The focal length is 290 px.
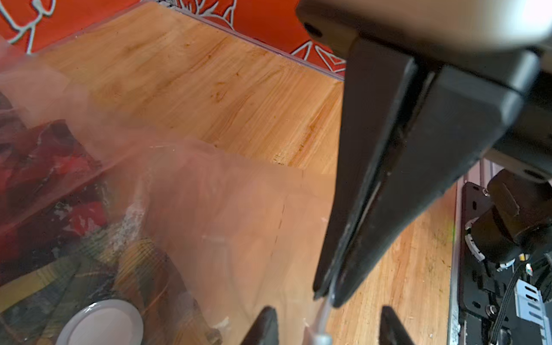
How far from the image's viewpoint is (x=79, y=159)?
41.9 centimetres

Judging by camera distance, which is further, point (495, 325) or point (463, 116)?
point (495, 325)

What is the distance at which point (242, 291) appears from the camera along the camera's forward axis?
33.5 centimetres

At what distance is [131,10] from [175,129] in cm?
35.4

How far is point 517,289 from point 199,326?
39.1 cm

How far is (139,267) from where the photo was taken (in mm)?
346

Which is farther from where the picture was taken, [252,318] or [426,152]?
[252,318]

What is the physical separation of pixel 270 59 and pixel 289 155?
23.6cm

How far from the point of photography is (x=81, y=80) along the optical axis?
502 millimetres

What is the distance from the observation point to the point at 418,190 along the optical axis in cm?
8.3

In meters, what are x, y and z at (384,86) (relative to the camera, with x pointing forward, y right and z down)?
(0.081, 0.033, -0.024)

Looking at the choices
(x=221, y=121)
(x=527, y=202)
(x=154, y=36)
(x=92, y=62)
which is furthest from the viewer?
(x=154, y=36)

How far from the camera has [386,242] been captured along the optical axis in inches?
3.73

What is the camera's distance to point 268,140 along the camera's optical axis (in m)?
0.460

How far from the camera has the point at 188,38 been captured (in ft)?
1.961

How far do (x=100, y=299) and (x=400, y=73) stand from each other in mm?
355

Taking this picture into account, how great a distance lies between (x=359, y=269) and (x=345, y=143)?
0.044 m

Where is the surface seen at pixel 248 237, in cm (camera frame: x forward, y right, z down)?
(37.0, -3.0, 7.4)

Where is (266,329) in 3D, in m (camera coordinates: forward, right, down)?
(0.083, -0.002, 0.040)

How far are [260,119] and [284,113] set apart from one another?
4.4cm

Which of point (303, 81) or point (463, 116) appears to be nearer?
point (463, 116)

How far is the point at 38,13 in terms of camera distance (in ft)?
1.753

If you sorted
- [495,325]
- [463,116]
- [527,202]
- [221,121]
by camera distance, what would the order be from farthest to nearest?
[221,121] → [495,325] → [527,202] → [463,116]
